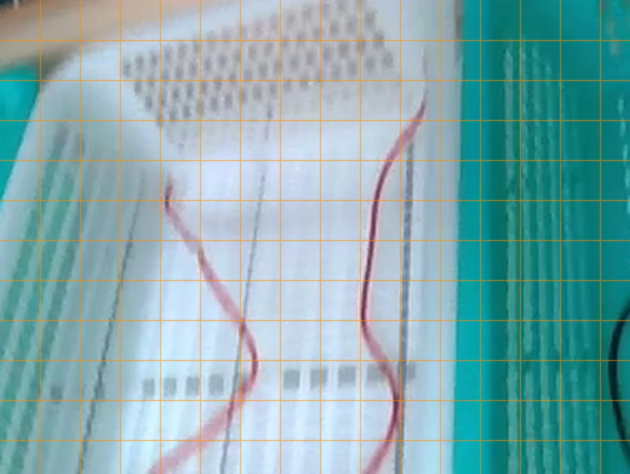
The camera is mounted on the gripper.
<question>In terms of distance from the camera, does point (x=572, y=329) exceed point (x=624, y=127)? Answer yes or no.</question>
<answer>No.</answer>
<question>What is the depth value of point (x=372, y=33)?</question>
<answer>0.473m.</answer>
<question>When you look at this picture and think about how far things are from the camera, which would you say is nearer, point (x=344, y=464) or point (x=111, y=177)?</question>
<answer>Point (x=344, y=464).</answer>
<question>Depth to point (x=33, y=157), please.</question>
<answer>0.499m.</answer>
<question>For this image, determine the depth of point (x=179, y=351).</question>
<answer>0.507m.</answer>
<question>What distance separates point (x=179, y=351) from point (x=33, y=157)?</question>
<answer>0.145m.</answer>
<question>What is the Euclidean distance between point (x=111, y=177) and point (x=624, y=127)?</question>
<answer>0.301m.</answer>
